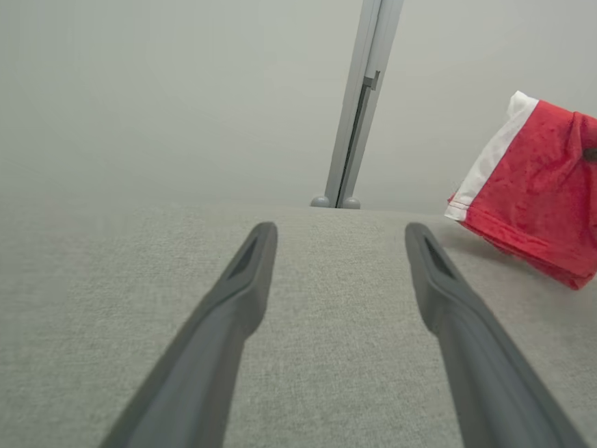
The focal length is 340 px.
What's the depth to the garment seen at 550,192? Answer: 27.8 centimetres
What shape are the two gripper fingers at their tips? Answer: The finger tips are narrow and rounded.
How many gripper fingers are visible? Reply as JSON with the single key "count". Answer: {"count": 2}
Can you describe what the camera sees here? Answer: Two dark grey gripper fingers reach in from the bottom over a light grey, textured surface. A piece of red fabric with a white band lies at the right. Behind it all is a plain pale wall or panel with a metal vertical strip.
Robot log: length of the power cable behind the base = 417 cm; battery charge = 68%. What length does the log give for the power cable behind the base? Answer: 417 cm
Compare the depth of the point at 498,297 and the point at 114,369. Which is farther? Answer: the point at 498,297
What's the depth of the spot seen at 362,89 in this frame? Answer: 62.3 centimetres
